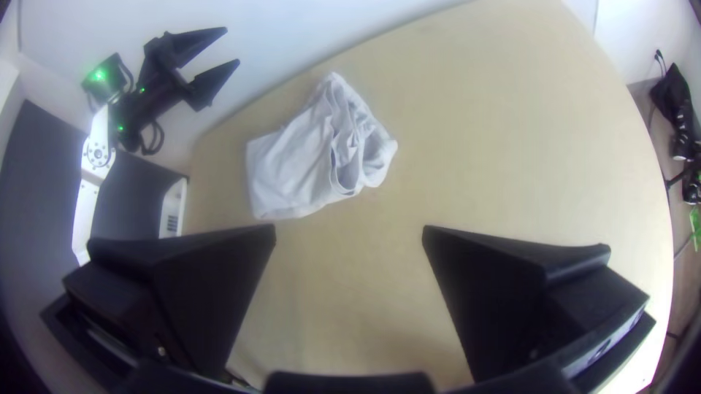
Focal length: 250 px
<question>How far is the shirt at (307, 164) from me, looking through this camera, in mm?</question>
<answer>406 millimeters</answer>
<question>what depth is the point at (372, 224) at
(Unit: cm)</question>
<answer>36.4 centimeters</answer>
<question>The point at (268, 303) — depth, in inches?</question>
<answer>16.6 inches</answer>
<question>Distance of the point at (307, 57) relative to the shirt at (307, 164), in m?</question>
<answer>0.427 meters</answer>
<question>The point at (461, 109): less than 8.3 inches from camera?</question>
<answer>No</answer>
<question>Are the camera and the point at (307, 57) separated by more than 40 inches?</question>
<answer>No</answer>
